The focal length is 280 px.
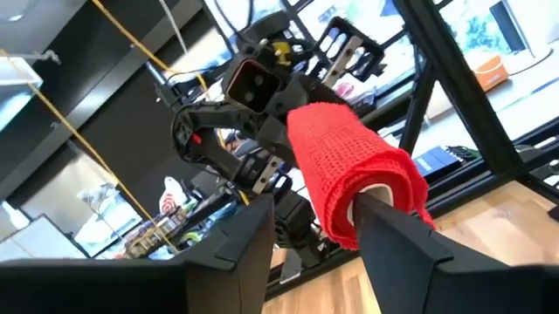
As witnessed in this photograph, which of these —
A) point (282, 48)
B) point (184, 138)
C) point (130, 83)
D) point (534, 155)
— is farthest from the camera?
point (130, 83)

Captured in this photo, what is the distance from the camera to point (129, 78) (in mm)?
3288

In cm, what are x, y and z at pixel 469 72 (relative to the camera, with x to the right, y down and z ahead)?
(26.3, -12.2, 39.2)

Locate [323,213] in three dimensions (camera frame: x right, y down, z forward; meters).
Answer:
(0.016, 0.020, 0.106)

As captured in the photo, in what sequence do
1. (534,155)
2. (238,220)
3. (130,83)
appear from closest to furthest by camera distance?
(238,220) < (534,155) < (130,83)

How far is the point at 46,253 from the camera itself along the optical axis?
373.5 centimetres

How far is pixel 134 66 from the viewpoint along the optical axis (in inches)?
127.44

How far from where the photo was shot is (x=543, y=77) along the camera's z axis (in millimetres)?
2088

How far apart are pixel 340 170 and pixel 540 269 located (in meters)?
0.07

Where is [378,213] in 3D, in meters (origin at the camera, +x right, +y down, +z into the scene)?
(0.029, 0.016, 0.084)

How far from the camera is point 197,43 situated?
3.12 meters

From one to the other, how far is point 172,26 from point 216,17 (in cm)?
266.4

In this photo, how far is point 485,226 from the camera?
39.9 centimetres

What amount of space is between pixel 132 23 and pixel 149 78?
1.975 ft

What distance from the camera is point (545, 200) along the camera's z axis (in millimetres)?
373

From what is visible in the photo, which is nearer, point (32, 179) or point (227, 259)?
point (227, 259)

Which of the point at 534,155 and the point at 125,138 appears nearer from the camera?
the point at 534,155

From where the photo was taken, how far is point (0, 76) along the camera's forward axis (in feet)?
9.06

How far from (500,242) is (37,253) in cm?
493.1

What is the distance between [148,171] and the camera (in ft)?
11.55

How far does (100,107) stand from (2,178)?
6.401 ft

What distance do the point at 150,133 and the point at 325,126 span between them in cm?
366.3

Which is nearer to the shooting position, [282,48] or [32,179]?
[282,48]
